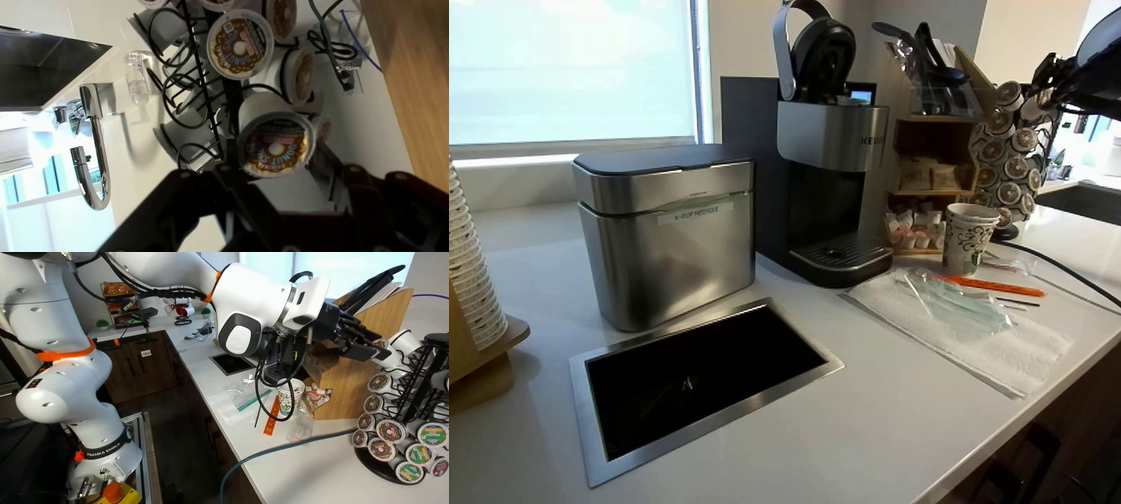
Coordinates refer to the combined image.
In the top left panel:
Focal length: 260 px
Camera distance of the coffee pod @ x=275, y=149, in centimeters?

14.8 cm.

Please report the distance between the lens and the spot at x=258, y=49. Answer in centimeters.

18.6 cm.

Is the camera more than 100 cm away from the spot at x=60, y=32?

No.

